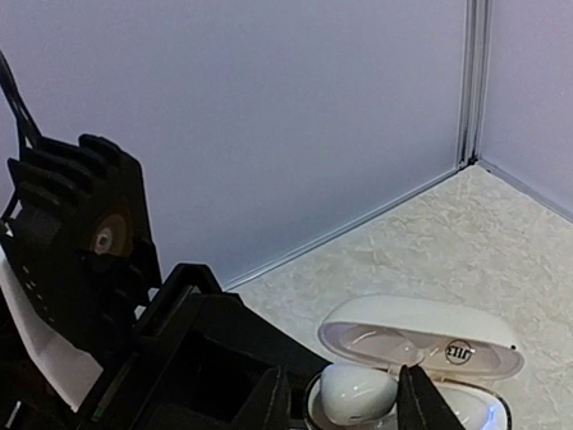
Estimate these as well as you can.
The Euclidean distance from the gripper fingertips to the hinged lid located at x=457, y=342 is 0.03 metres.
